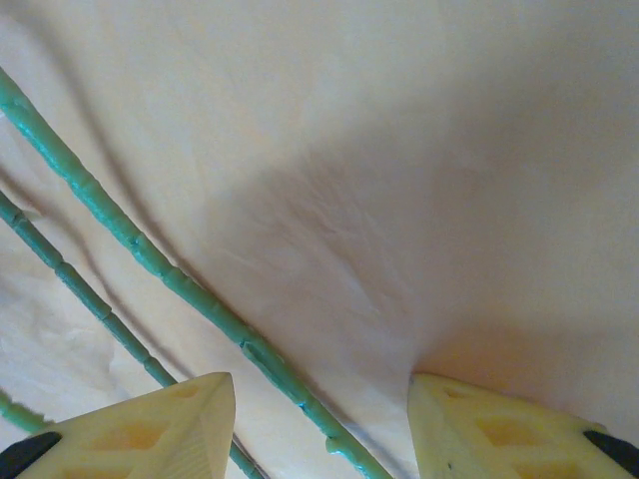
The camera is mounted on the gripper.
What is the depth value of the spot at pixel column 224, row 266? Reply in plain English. That's 3.8 inches.
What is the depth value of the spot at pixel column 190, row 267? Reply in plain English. 3.9 inches.
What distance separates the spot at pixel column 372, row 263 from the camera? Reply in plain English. It's roughly 3.2 inches from the lens.
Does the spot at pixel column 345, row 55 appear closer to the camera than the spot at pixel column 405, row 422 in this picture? yep
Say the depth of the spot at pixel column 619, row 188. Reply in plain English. The camera is 2.4 inches from the spot at pixel column 619, row 188.
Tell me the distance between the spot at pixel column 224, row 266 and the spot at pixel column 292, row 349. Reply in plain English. Best guess: 1.1 inches.
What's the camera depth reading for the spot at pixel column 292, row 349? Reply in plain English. It's about 4.1 inches away.
